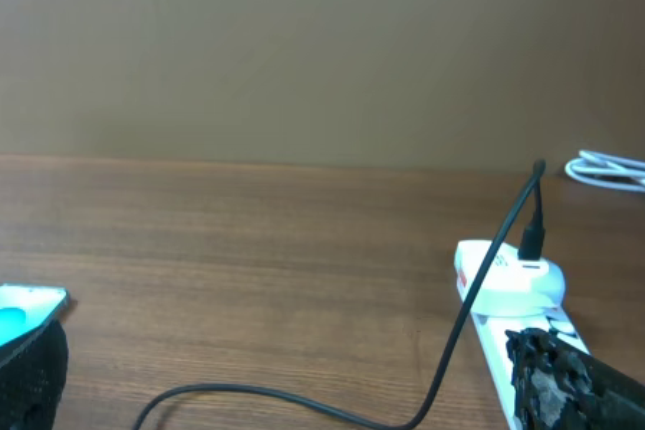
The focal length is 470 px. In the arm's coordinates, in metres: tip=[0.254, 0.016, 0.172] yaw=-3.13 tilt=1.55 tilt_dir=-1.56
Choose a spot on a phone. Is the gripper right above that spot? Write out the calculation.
Phone: at (16, 308)
Going straight down, the gripper lands: below the image
Offset right in the image ≈ -0.217 m
Offset up in the image ≈ 0.215 m
Image right, in the arm's axes = (cos(yaw), sin(yaw)) = (cos(-3.13), sin(-3.13)) = (-1.000, -0.012)
Image up, in the arm's axes = (-sin(yaw), cos(yaw)) = (0.012, -1.000)
Move = offset right * image right + offset up * image up = -0.217 * (-1.000, -0.012) + 0.215 * (0.012, -1.000) = (0.220, -0.212) m
Target = tip + move = (0.254, 0.016) + (0.220, -0.212) = (0.474, -0.196) m
Distance to move = sqrt(0.220^2 + (-0.212)^2) = 0.306 m
Lined up (within 0.02 m)? 0.306 >= 0.02, so no
